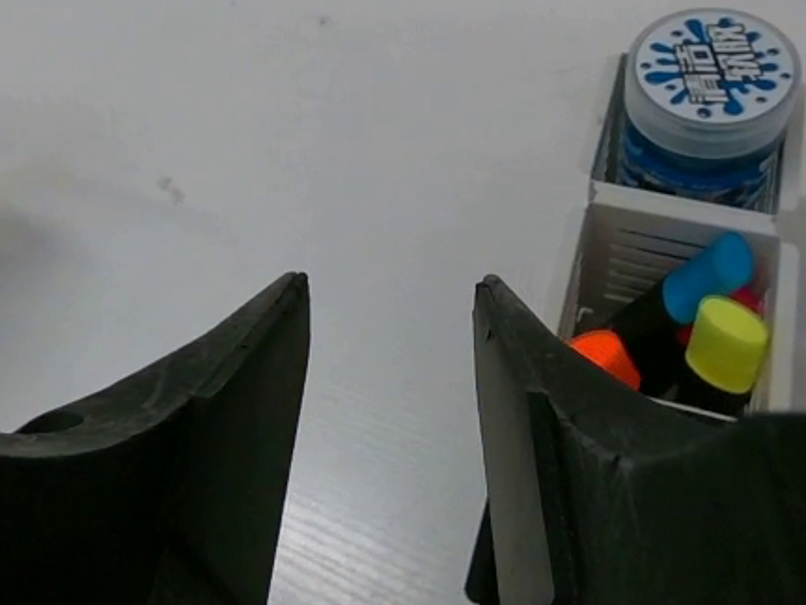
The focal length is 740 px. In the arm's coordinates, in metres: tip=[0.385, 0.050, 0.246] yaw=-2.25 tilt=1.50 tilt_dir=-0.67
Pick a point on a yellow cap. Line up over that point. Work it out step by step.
Yellow cap: pixel (730, 337)
Going straight down, the gripper lands at: (481, 531)
Offset right in the image ≈ 0.099 m
Offset up in the image ≈ 0.040 m
Image right, in the arm's axes = (cos(yaw), sin(yaw)) = (cos(-2.25), sin(-2.25)) = (-0.628, -0.778)
Image up, in the arm's axes = (-sin(yaw), cos(yaw)) = (0.778, -0.628)
Move = offset right × image right + offset up × image up = 0.099 × (-0.628, -0.778) + 0.040 × (0.778, -0.628) = (-0.031, -0.102) m
New position = tip + move = (0.385, 0.050) + (-0.031, -0.102) = (0.354, -0.052) m
Length of the move = √((-0.031)² + (-0.102)²) = 0.107 m
Lined up before moving (within 0.02 m)? 0.107 ≥ 0.02, so no
